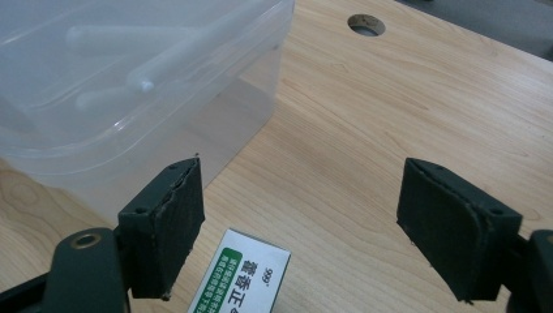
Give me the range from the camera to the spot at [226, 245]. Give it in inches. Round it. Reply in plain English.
From where the picture was taken, the spot at [226, 245] is about 4 in away.
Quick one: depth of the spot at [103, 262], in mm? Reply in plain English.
Along the camera's viewing axis, the spot at [103, 262] is 55 mm out.
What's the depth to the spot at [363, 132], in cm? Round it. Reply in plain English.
Looking through the camera, the spot at [363, 132] is about 27 cm away.
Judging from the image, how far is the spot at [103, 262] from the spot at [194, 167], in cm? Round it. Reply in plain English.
In the real scene, the spot at [103, 262] and the spot at [194, 167] are separated by 4 cm, point to point.
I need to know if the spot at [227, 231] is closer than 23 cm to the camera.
yes
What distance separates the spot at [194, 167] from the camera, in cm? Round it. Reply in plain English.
The spot at [194, 167] is at a depth of 9 cm.
